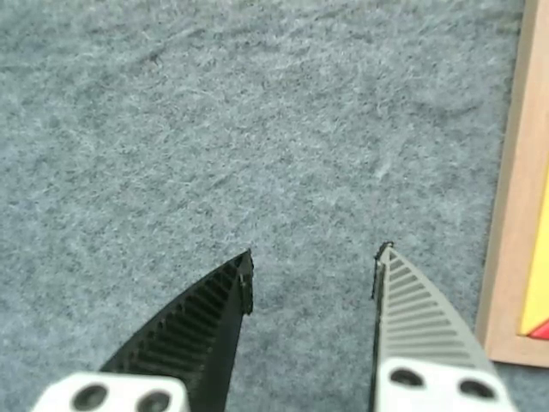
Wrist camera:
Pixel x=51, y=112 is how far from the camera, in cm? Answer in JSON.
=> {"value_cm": 13.9}
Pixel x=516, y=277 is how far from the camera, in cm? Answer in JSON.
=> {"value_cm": 12.4}
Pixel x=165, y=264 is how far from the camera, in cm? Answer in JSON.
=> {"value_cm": 14.3}
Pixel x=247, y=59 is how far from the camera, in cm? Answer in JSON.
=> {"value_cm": 13.1}
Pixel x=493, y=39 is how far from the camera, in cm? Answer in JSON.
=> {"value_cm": 12.4}
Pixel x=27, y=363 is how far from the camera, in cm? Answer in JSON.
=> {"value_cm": 15.3}
